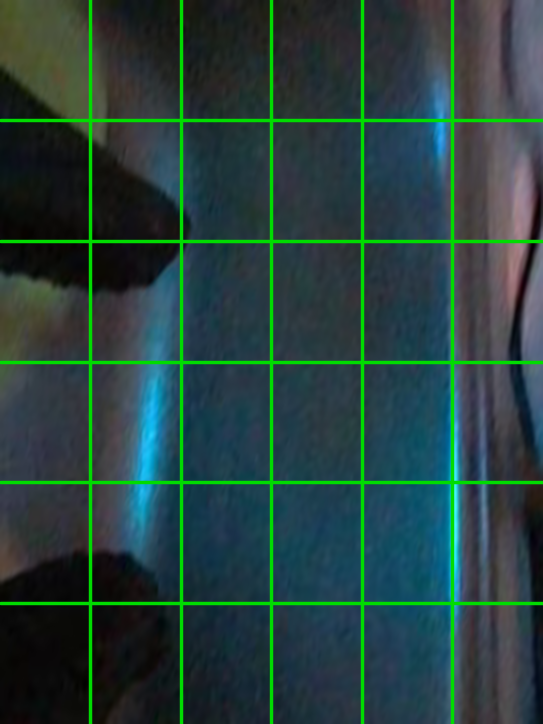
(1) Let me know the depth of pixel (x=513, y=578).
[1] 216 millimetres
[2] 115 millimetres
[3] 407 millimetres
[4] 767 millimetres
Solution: [3]
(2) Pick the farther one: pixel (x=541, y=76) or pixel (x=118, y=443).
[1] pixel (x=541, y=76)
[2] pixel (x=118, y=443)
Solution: [1]
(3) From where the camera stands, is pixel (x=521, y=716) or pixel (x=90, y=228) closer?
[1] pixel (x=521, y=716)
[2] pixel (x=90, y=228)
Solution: [2]
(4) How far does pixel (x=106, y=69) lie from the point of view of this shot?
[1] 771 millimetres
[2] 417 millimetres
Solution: [2]
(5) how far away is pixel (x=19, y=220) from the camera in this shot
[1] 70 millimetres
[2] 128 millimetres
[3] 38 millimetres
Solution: [1]
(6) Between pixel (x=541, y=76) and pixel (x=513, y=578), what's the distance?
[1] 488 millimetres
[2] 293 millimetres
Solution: [2]
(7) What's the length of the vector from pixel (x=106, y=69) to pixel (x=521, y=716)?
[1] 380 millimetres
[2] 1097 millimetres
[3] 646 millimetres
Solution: [1]
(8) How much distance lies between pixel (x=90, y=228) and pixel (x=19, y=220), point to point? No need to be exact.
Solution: 10 millimetres
